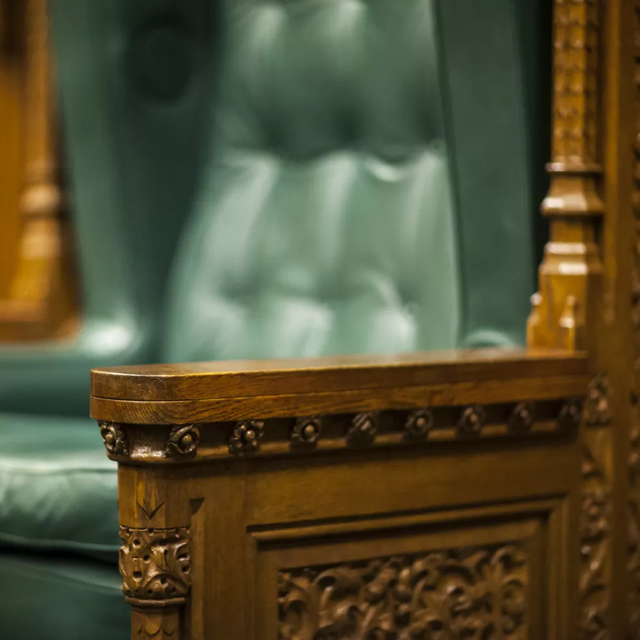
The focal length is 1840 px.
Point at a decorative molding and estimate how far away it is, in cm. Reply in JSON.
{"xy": [337, 432], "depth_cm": 194.0}
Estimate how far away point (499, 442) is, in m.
2.078
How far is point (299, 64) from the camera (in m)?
2.675
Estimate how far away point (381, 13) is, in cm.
251.8
